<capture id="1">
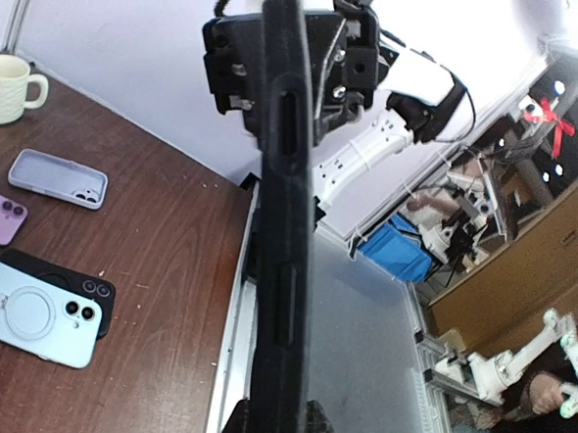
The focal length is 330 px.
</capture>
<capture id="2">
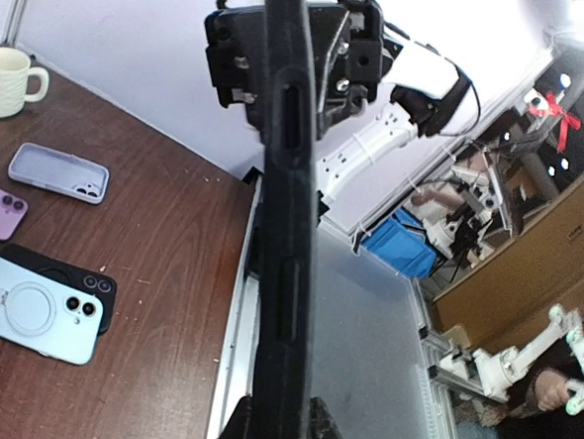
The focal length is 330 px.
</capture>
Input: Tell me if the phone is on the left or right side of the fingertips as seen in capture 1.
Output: Left
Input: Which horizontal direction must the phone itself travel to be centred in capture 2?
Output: Right
